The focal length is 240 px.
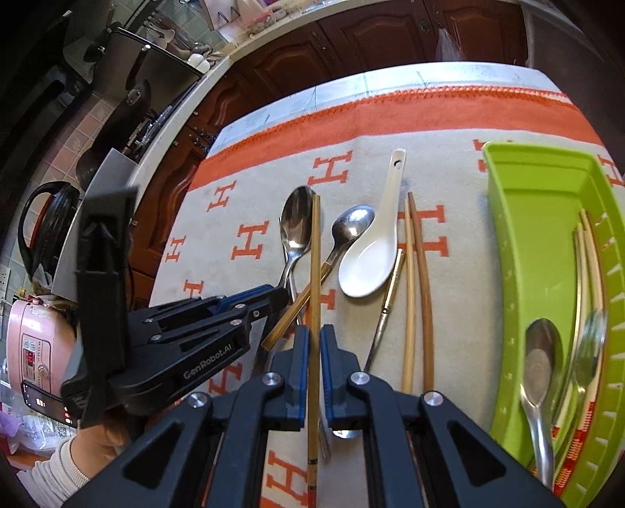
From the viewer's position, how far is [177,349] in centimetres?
10.3

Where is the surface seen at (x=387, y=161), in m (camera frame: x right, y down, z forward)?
(0.071, -0.103, 0.205)

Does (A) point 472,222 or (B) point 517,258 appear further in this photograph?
(A) point 472,222

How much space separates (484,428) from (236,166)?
1.382ft

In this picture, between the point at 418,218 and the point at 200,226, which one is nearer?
the point at 418,218

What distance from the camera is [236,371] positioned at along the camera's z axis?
20.4cm

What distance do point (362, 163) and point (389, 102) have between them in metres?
0.113

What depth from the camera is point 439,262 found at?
0.155m

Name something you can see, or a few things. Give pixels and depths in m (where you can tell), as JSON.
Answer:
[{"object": "pink cooker", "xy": [35, 351]}, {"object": "pale sleeve", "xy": [63, 465]}, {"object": "wooden chopstick", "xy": [315, 254], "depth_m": 0.146}, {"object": "small metal spoon", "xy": [351, 226], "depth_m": 0.195}, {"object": "thin metal utensil", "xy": [390, 289], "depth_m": 0.160}, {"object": "white ceramic spoon", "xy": [367, 266], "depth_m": 0.173}]

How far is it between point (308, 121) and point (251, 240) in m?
0.187

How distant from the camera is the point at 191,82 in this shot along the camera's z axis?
2.019 ft

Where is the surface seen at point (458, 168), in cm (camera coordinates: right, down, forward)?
(12.7, -8.8, 16.8)

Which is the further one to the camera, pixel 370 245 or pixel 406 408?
pixel 370 245

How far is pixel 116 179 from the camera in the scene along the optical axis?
1.239ft

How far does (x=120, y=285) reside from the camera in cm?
8.2

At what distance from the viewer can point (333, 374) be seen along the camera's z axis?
80 millimetres

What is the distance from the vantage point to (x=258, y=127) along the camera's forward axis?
0.361m

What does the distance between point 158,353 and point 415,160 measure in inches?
9.57
